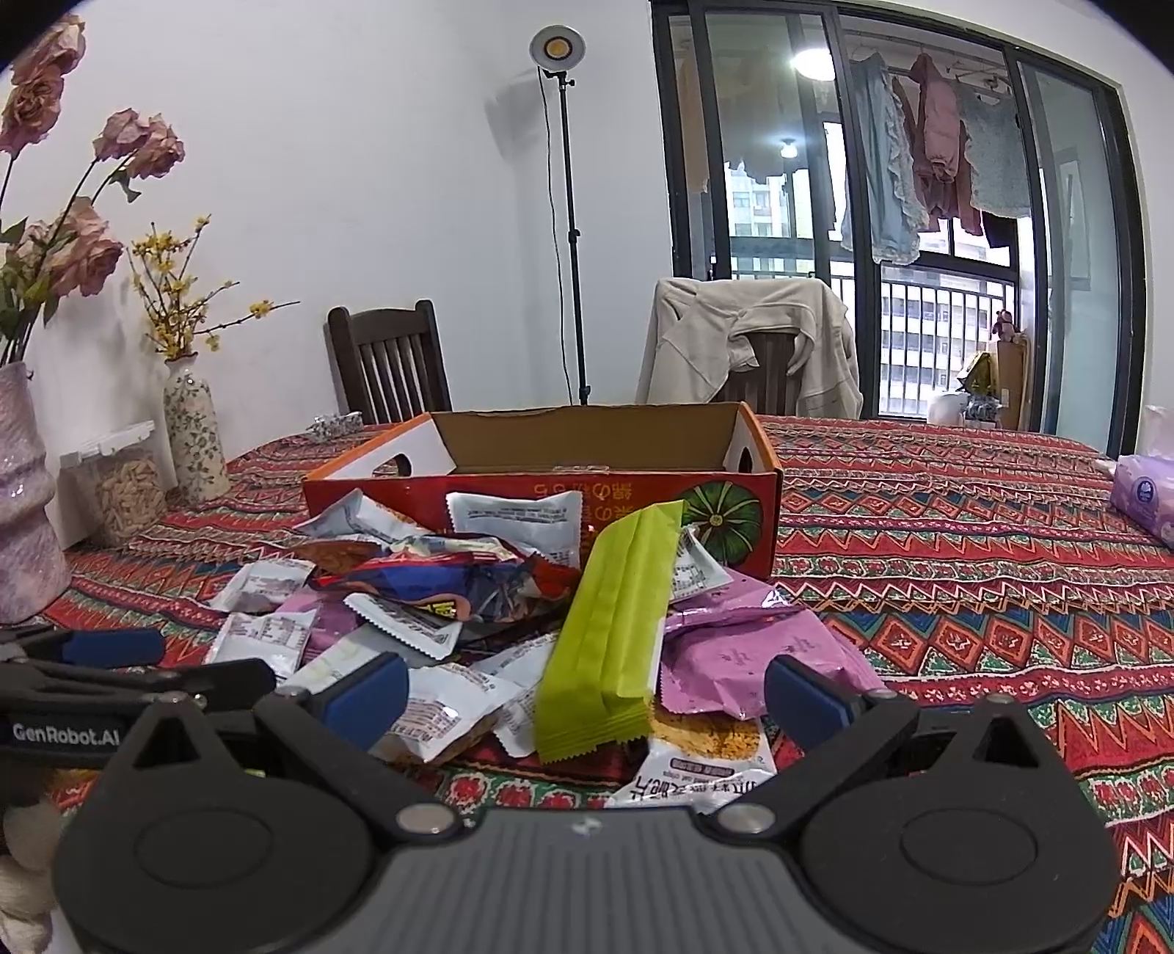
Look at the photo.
Suppose the floral vase at [197, 455] is dragged straight away from the lime-green snack packet at [596, 687]. Which way does it move in the camera's view, right or left?
left

If a robot told to pick up whichever of the floral vase at [197, 455] or the pink snack packet at [715, 667] is on the left grabbed the wrong one, which did it grab?
the pink snack packet

Suppose a laser rangefinder on the camera measures both. Which reflection returns later, the lime-green snack packet at [596, 687] or the floral vase at [197, 455]?
the floral vase

